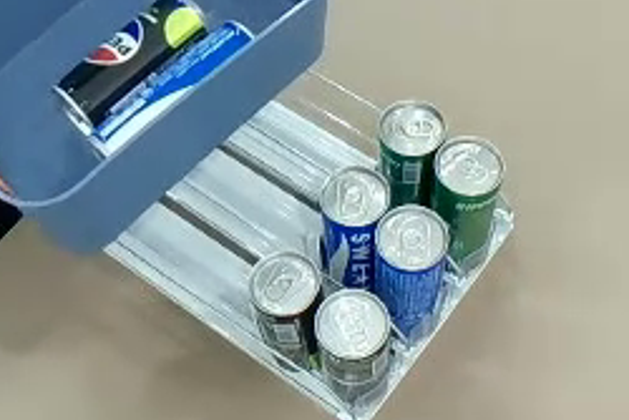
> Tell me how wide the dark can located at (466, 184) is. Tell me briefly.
Somewhere near 46 mm.
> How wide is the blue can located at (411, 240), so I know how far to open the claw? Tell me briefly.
Something like 49 mm.
